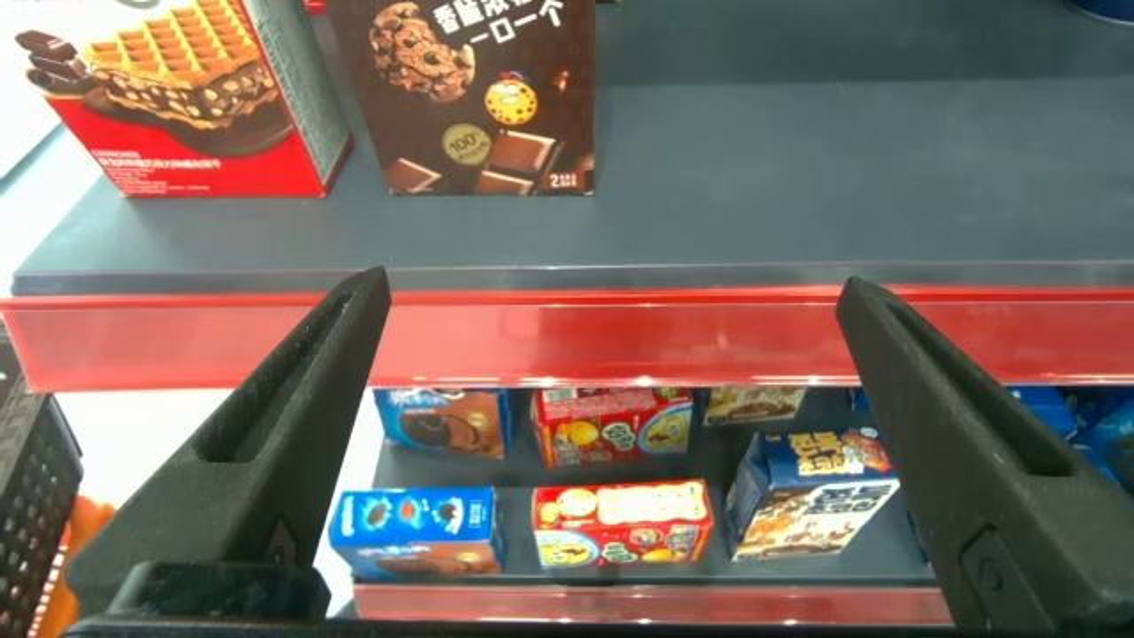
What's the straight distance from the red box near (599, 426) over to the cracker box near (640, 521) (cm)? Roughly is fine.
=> It's about 10 centimeters.
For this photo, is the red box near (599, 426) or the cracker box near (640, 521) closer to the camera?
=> The cracker box is closer.
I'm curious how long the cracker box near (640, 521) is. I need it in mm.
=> It's 141 millimeters long.
